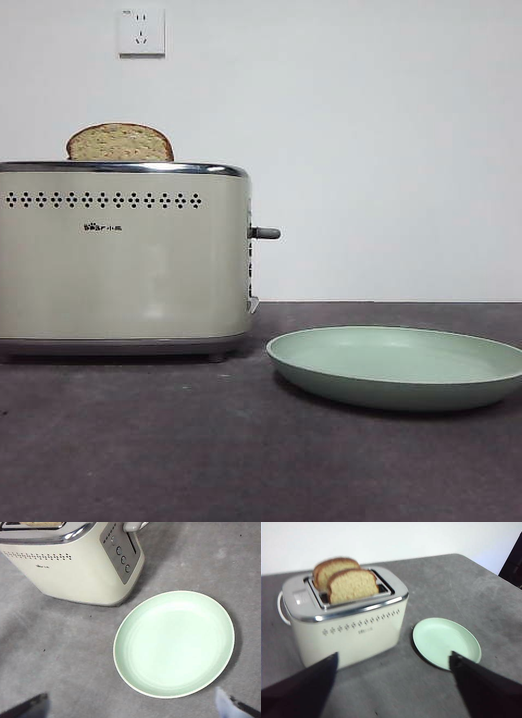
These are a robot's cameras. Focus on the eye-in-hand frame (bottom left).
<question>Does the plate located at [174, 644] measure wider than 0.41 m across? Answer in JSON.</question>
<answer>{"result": false}</answer>
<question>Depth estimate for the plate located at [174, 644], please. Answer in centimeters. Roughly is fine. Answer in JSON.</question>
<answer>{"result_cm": 41}</answer>
